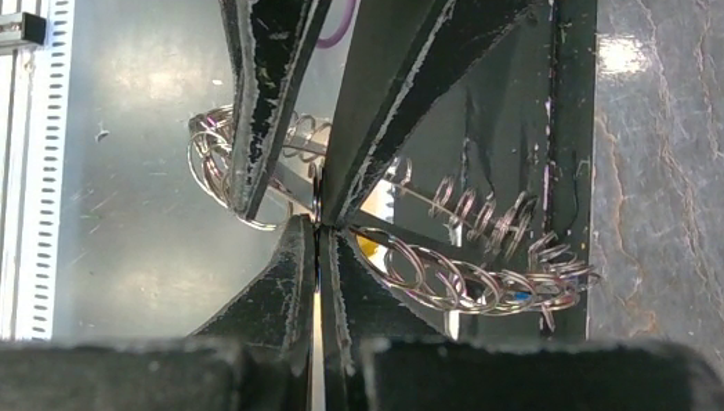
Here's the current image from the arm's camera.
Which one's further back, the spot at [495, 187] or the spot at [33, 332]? The spot at [33, 332] is farther.
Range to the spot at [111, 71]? Somewhere near 567 millimeters.
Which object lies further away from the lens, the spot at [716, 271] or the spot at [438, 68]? I'd go with the spot at [716, 271].
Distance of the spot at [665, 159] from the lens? Close to 412 millimeters.
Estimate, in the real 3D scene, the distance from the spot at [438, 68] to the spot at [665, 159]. It's about 369 millimeters.
